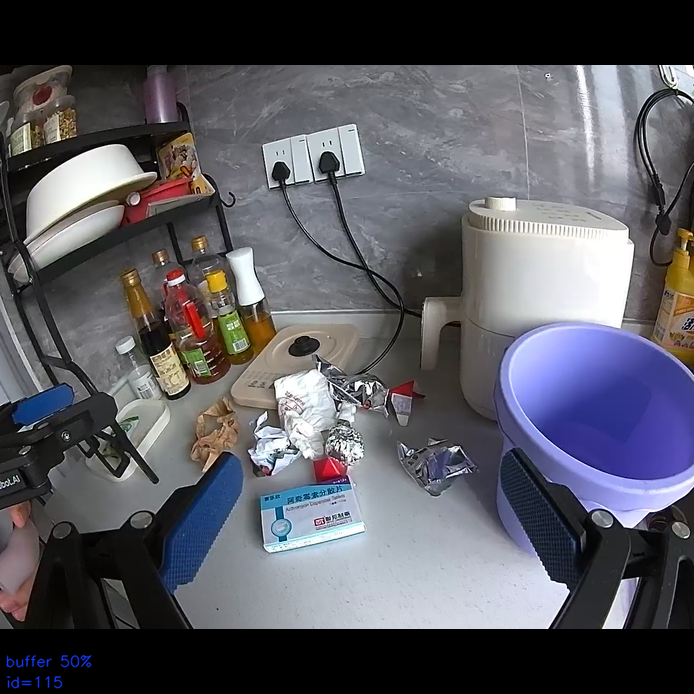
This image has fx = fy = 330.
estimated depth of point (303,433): 397 mm.
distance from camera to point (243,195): 553 mm.
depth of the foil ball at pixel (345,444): 363 mm.
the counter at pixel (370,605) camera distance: 224 mm.
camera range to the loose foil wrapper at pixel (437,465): 310 mm.
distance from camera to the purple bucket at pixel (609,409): 254 mm.
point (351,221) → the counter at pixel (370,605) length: 537 mm.
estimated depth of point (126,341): 501 mm.
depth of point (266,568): 270 mm.
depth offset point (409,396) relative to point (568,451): 146 mm.
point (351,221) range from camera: 528 mm.
